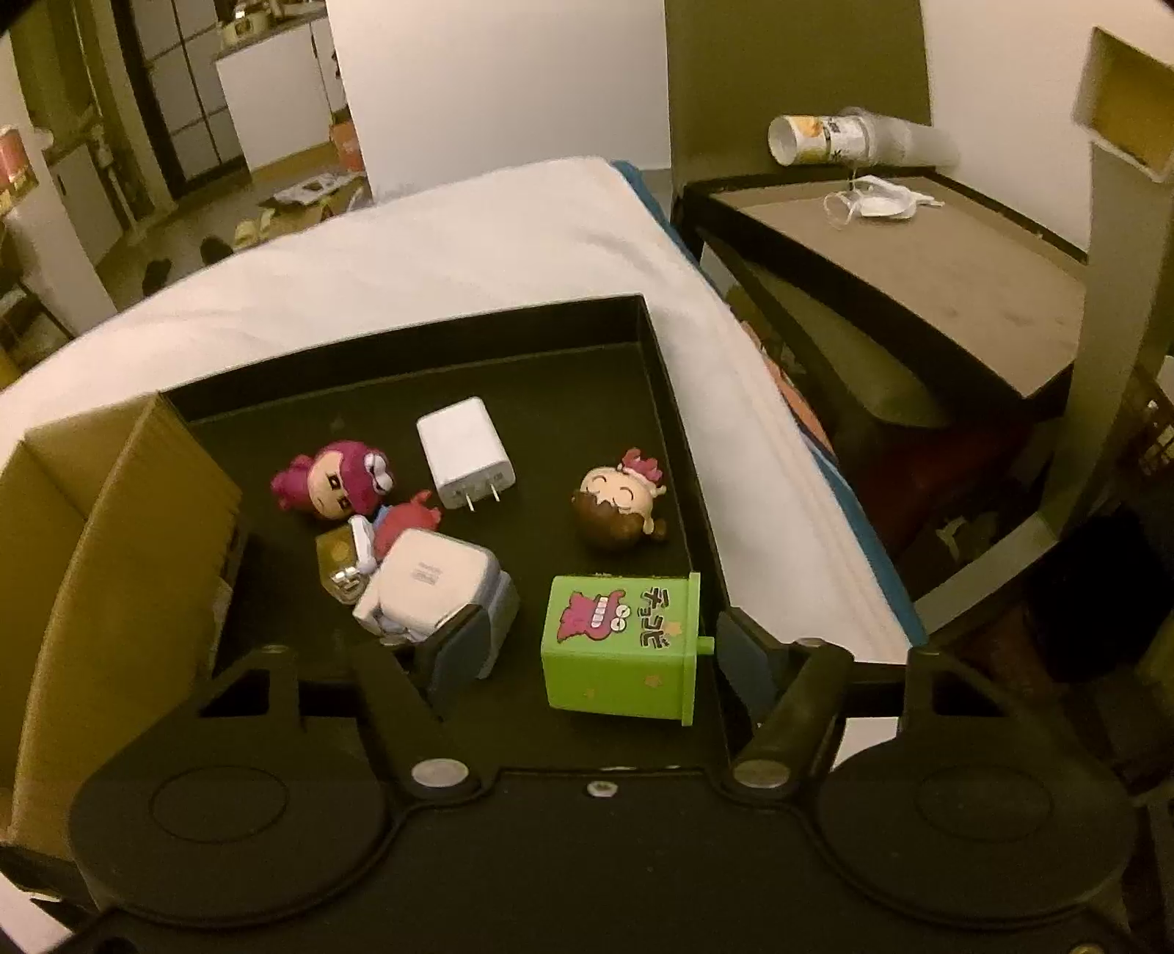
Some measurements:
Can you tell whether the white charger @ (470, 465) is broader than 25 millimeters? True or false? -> true
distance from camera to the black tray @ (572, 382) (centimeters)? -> About 30.7 centimeters from the camera.
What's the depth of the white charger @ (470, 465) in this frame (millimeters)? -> Somewhere near 250 millimeters.
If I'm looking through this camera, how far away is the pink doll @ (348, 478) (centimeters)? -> 23.6 centimeters from the camera.
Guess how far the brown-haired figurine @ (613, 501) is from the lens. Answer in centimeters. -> Approximately 22.1 centimeters.
